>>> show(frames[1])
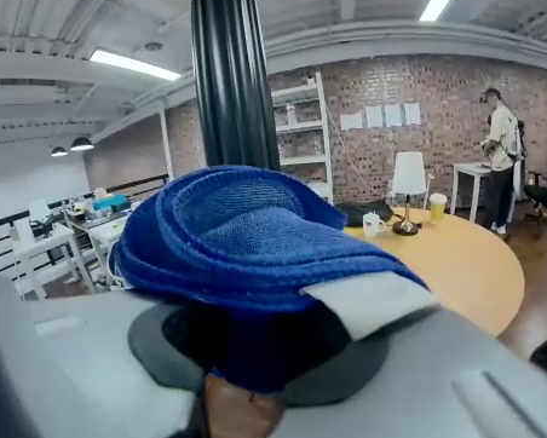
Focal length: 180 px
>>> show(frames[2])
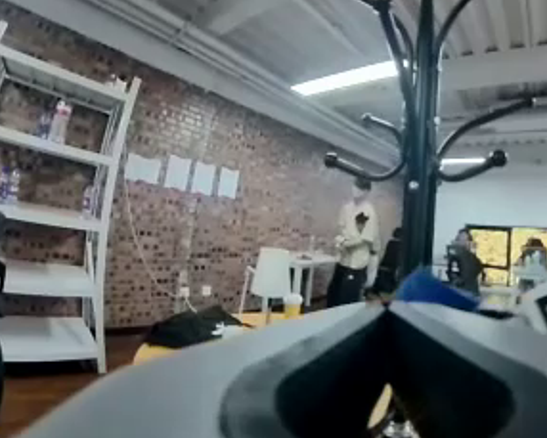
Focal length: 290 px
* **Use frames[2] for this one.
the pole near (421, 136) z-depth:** 1.1 feet.
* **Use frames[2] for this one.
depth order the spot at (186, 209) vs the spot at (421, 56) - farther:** The spot at (186, 209).
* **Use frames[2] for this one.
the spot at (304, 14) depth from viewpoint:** 6.6 feet.
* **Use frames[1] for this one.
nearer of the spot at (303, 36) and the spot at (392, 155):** The spot at (303, 36).
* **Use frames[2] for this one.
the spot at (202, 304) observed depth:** 9.5 feet.
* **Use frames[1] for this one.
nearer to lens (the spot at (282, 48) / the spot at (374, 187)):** The spot at (282, 48).
